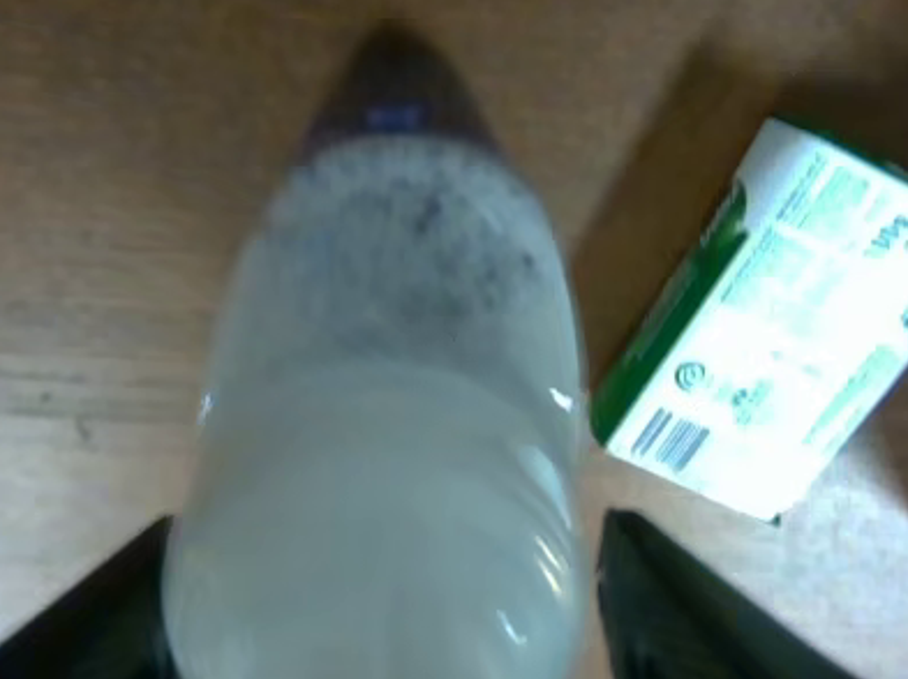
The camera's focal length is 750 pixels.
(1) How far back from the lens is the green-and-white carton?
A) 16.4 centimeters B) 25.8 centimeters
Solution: A
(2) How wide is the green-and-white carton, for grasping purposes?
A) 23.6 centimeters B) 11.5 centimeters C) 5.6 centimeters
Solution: C
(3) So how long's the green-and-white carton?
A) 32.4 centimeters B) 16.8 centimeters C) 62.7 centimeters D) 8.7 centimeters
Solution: D
